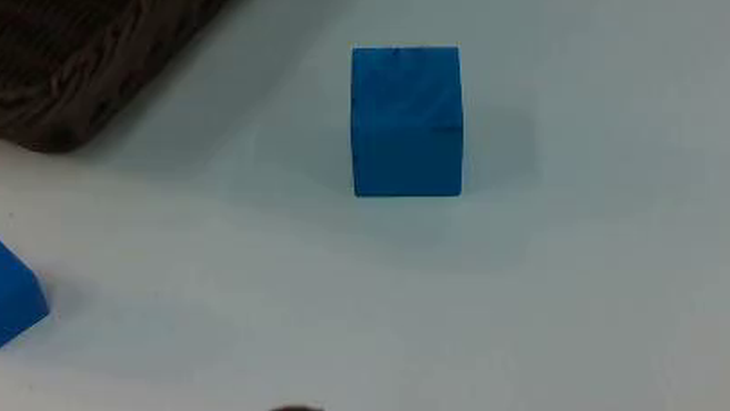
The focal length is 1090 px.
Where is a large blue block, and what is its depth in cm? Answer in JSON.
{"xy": [407, 122], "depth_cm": 46.8}
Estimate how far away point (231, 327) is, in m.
0.46
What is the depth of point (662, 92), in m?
0.54
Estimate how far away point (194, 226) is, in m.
0.50
